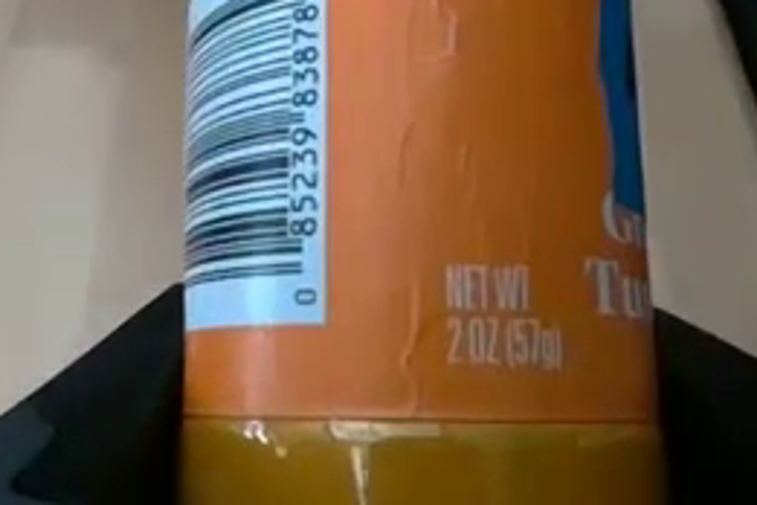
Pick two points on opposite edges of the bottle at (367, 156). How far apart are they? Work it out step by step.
Real span: about 4.0 cm
Edge pixels: (187, 156), (639, 156)
Span in pixels = 639 - 187 = 452 px
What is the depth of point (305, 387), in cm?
7.1
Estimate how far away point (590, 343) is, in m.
0.072
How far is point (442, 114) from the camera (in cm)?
7.3
